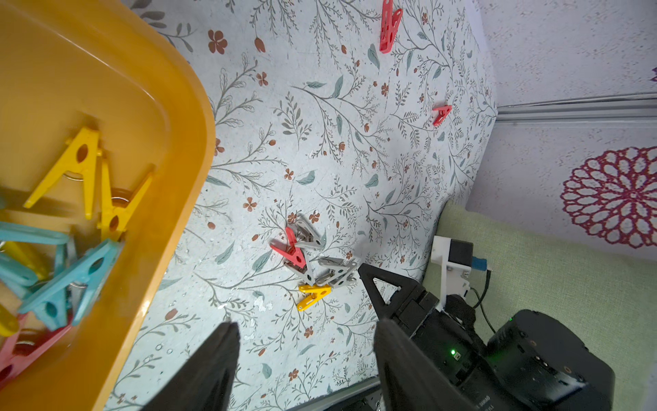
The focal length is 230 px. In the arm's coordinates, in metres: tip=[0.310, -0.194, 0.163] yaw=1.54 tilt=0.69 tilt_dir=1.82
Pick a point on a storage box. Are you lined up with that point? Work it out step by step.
Storage box: at (170, 200)
Going straight down, the gripper lands at: (205, 220)
Offset right in the image: about -0.030 m
Offset up in the image: about 0.034 m
Image right, in the arm's axes = (cos(yaw), sin(yaw)) = (cos(1.54), sin(1.54)) = (0.031, 1.000)
Image up, in the arm's axes = (-sin(yaw), cos(yaw)) = (-1.000, 0.031)
Move = offset right * image right + offset up * image up = -0.030 * (0.031, 1.000) + 0.034 * (-1.000, 0.031) = (-0.035, -0.029) m
New position = tip + move = (0.310, -0.194) + (-0.035, -0.029) = (0.275, -0.223) m
Distance to move = sqrt((-0.035)^2 + (-0.029)^2) = 0.045 m
Lined up (within 0.02 m)? 0.045 >= 0.02, so no
